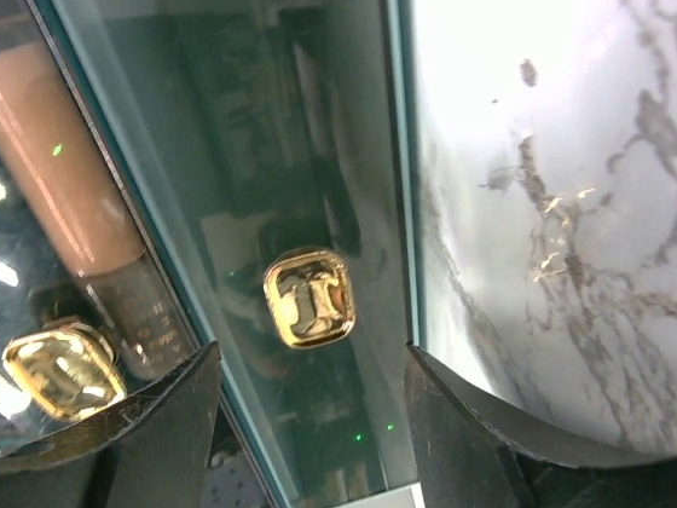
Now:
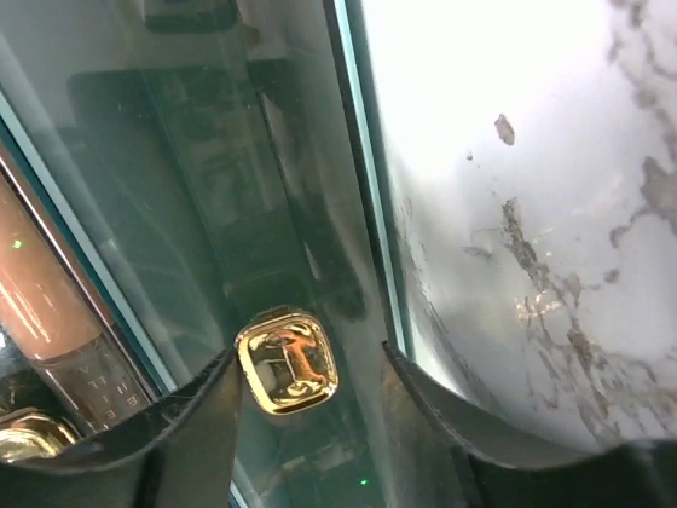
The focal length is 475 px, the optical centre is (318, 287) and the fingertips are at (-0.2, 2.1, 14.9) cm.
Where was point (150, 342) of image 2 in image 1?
[185, 270]
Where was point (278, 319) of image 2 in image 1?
[306, 256]
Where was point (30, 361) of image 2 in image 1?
[72, 276]
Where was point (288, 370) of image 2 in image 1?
[310, 306]
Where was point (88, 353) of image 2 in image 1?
[129, 273]
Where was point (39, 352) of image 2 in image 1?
[81, 269]
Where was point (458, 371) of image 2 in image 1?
[464, 309]
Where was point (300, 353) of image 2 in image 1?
[322, 290]
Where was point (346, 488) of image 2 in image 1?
[340, 440]
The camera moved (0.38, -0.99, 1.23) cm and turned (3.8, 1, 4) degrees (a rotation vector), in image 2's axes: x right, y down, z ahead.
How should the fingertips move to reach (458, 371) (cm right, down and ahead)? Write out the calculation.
Same point in image 1: (464, 309)
Lens distortion: small
Without the rotation = (464, 309) rotated by (-3.8, -1, -4) degrees = (458, 331)
Parallax in y = 331 − 371 = -40 px
Pixels from centre = 331 − 287 = 44 px
Depth = (focal length × move down − pixels from centre × move ahead) / parallax = (475 × (-0.99) − 44 × 1.23) / (-40) = (-470.25 − 54.12) / (-40) = -524.37 / (-40) = 13.1 cm
Right of the camera = (x − centre x) × depth / focal length = (458 − 318) × 13.1 / 475 = 3.9 cm
Down from the camera = (y − centre y) × depth / focal length = (371 − 287) × 13.1 / 475 = 2.3 cm
From the fingertips = (right, down, depth) − fingertips = (3.9, 2.3, 13.1) − (-0.2, 2.1, 14.9) = (4.1, 0.2, -1.8) cm
Between the fingers? maybe
